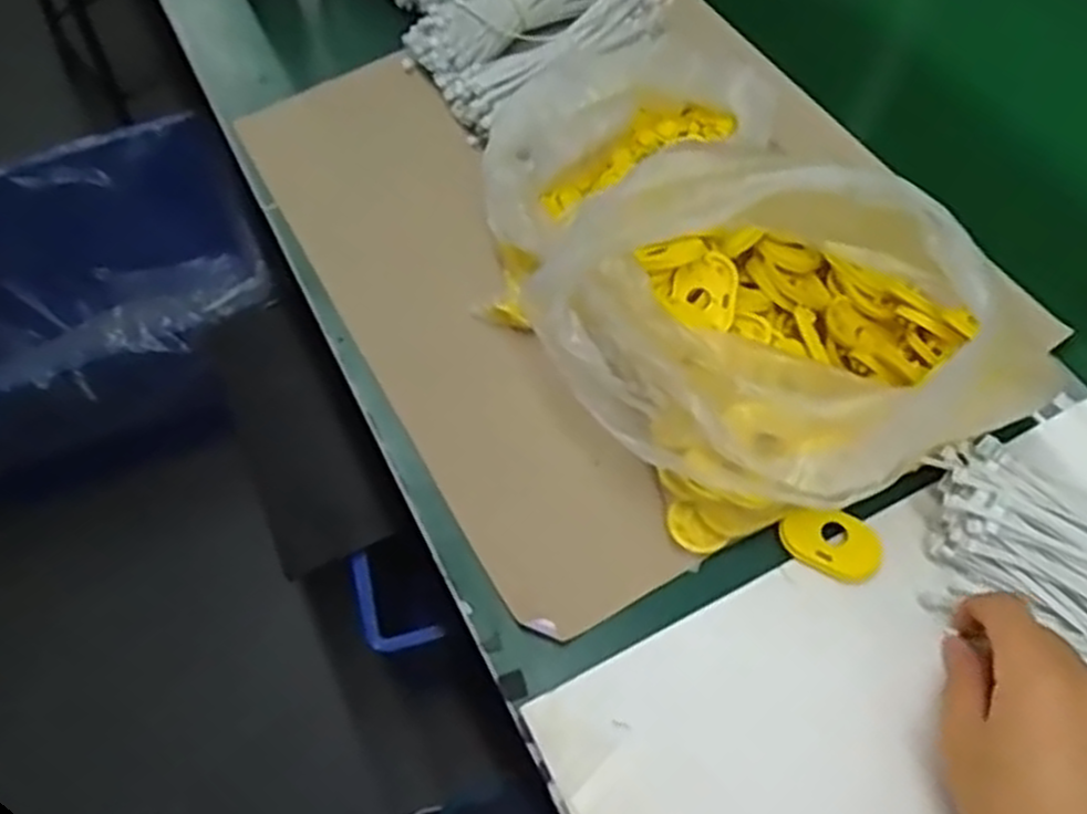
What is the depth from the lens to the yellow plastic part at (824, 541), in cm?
47.7
